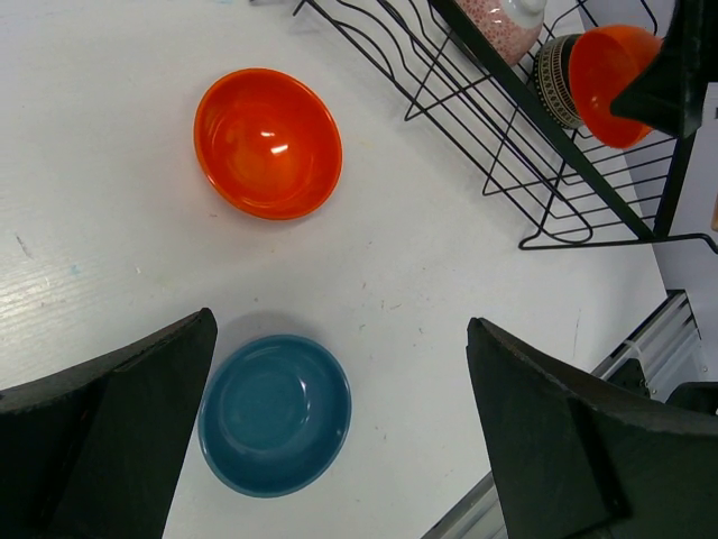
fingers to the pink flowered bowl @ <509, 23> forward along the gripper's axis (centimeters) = 39.9
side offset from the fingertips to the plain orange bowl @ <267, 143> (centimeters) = left 6.8
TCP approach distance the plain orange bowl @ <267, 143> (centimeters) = 21.6
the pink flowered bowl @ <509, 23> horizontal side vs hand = right
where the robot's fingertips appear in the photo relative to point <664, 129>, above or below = below
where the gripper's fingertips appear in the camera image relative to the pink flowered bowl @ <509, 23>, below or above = below
